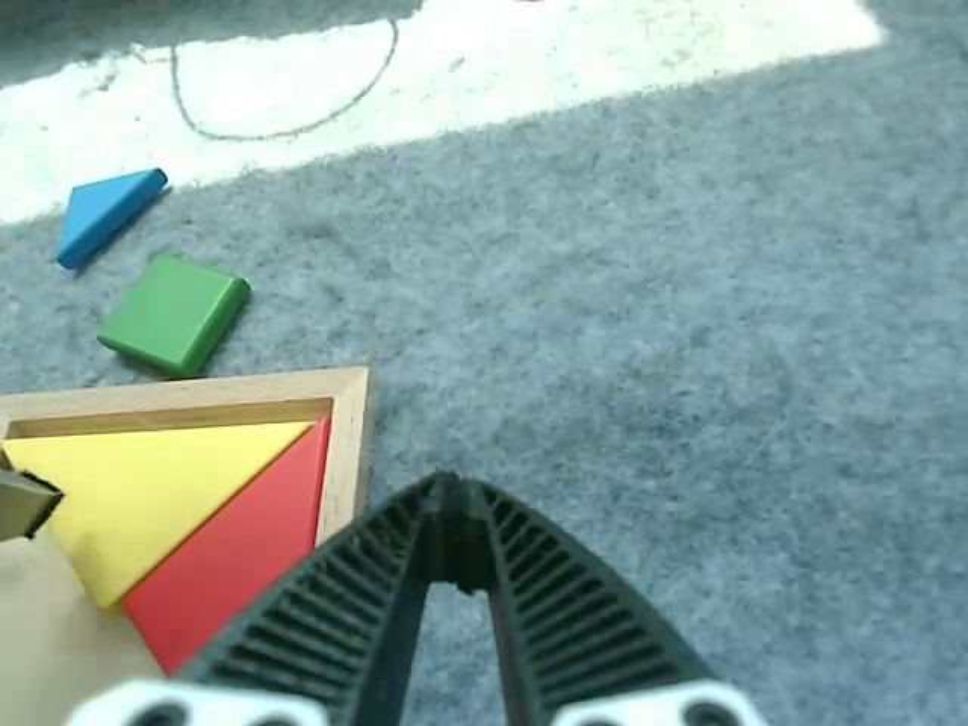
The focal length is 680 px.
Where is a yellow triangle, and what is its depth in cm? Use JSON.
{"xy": [168, 484], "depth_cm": 18.2}
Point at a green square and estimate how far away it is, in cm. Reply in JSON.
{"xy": [174, 310], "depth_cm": 21.2}
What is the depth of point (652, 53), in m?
0.245
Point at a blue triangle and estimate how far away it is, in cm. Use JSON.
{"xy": [108, 212], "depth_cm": 23.9}
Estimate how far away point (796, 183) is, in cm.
20.8
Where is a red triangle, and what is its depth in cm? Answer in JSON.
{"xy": [241, 554], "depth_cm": 16.9}
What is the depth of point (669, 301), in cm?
19.3
